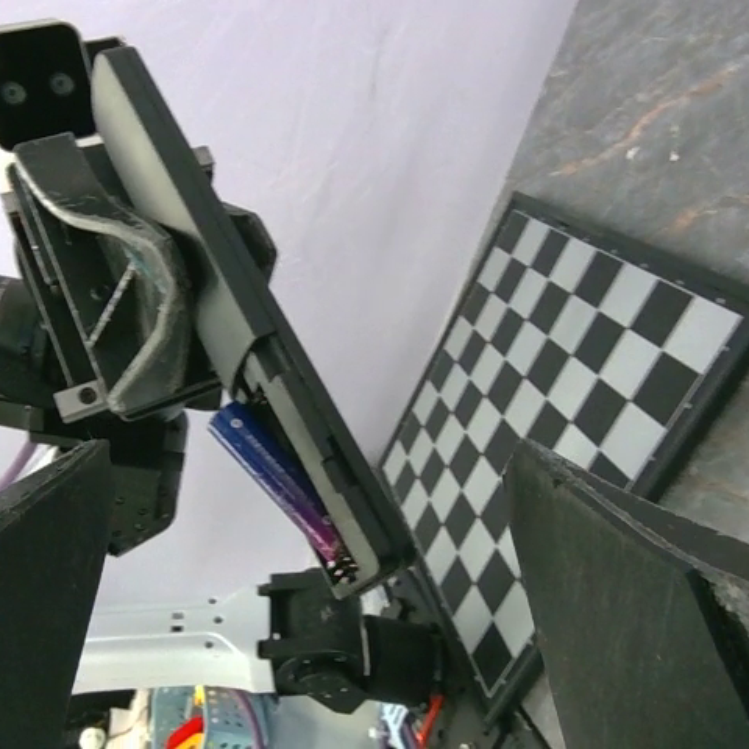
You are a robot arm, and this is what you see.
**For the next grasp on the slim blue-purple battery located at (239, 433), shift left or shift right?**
Left!

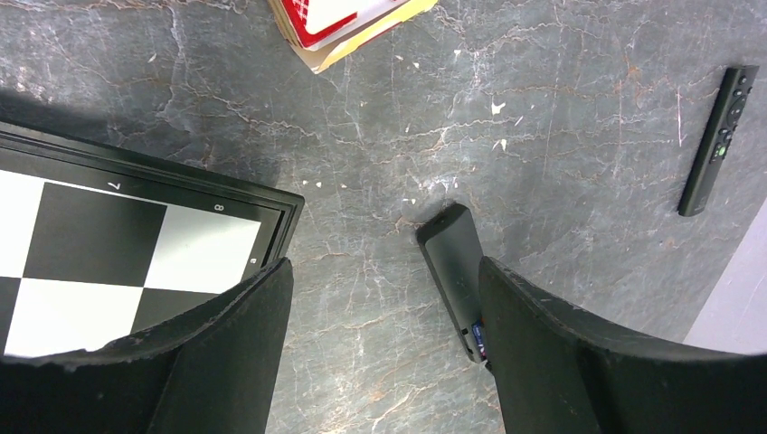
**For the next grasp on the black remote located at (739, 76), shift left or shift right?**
Right!

